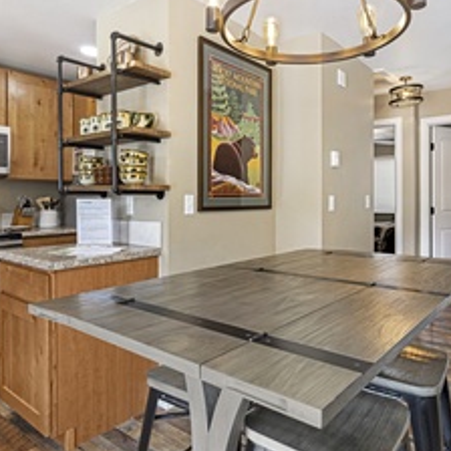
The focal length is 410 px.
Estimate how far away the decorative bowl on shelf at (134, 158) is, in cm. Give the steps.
Endpoints: (118, 157), (149, 157)
Real size ≈ 17.0 cm
Size in the image = 149 - 118 = 31 px
Depth = focal length * real size / size in the image = 410 * 17.0 / 31 = 224.8 cm
